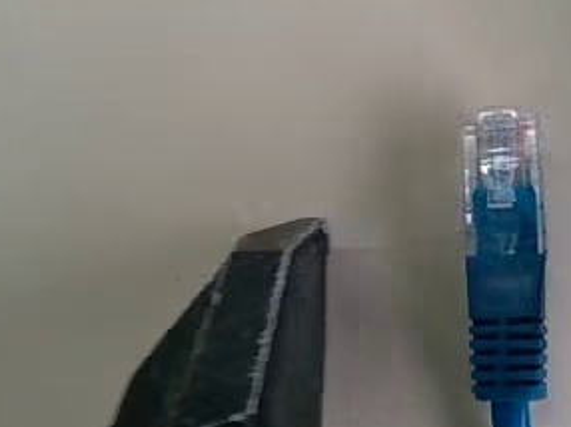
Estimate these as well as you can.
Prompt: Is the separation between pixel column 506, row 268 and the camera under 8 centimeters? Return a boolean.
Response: False

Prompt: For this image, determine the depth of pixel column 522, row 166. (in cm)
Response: Roughly 11.1 centimeters.

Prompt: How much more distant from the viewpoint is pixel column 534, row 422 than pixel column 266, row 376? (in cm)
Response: Roughly 4.2 centimeters.

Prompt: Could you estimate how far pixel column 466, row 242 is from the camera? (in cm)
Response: Roughly 11.2 centimeters.

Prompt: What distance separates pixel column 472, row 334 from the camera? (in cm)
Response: Roughly 11.0 centimeters.

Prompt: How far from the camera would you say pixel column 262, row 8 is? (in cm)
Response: Roughly 13.2 centimeters.

